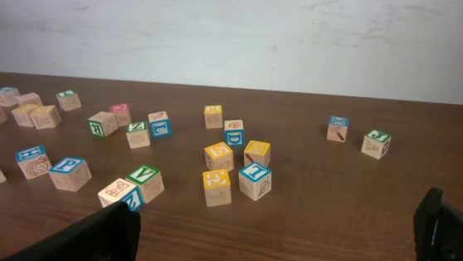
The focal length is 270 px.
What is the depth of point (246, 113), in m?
0.538
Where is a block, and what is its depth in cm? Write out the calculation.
Pixel: (216, 181)
Edge pixels: (215, 171), (219, 204)
Size in the image = √((219 - 215)² + (204 - 171)²) = 33 px
Real size ≈ 4.1 cm
Depth = focal length × real size / size in the image = 270 × 4.1 / 33 = 33.5 cm
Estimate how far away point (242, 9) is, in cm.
55.9
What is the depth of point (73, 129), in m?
0.479
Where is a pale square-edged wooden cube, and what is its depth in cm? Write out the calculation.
Pixel: (146, 177)
Edge pixels: (137, 168), (158, 194)
Size in the image = √((158 - 137)² + (194 - 168)²) = 33 px
Real size ≈ 4.1 cm
Depth = focal length × real size / size in the image = 270 × 4.1 / 33 = 33.5 cm
